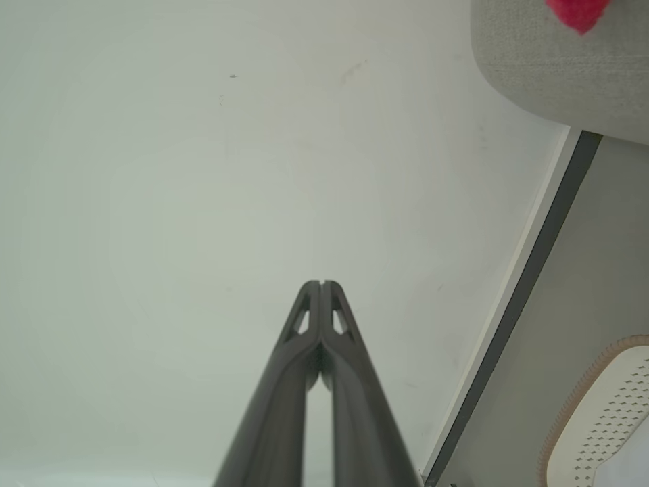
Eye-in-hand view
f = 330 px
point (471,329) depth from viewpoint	69 centimeters
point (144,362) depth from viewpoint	69 centimeters
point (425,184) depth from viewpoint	56 centimeters
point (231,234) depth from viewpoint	58 centimeters
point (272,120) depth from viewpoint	51 centimeters
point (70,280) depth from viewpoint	60 centimeters
